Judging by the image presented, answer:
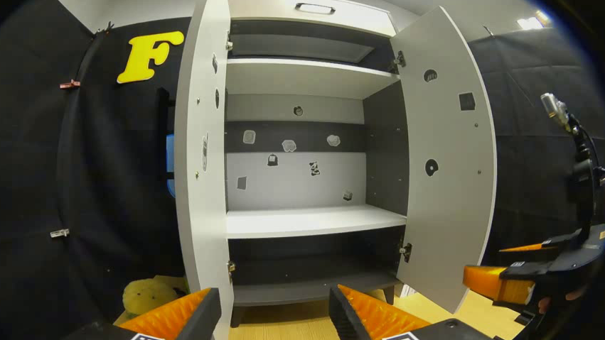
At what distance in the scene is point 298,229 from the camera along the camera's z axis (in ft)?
1.565

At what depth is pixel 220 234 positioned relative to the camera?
364mm

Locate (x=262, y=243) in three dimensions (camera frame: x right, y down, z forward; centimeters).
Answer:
(-12.9, 28.1, 71.3)

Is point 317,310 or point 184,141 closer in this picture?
point 184,141

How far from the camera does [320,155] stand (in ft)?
2.571

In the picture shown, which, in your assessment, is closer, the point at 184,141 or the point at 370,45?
the point at 184,141

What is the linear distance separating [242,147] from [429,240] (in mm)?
631

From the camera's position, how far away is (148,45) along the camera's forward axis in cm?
68.4

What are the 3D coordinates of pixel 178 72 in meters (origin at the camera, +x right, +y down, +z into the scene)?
(-0.474, -0.455, 0.724)

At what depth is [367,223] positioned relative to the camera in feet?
1.686

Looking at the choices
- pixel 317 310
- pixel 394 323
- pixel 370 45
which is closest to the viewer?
pixel 394 323

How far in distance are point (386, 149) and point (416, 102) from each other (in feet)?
0.686

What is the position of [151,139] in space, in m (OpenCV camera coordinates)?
(-0.547, -0.138, 0.696)

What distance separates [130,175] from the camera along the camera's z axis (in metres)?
0.669

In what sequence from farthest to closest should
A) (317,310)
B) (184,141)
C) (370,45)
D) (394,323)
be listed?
1. (370,45)
2. (317,310)
3. (184,141)
4. (394,323)

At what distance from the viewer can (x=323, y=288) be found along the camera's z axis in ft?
1.637

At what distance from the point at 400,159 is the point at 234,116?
1.790ft

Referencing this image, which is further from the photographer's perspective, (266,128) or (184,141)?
(266,128)

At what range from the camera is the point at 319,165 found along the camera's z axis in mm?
782

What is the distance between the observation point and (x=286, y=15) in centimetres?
49.2

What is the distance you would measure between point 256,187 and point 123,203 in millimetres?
532

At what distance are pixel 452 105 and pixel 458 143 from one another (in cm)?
9.2

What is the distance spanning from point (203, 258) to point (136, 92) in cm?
84.8
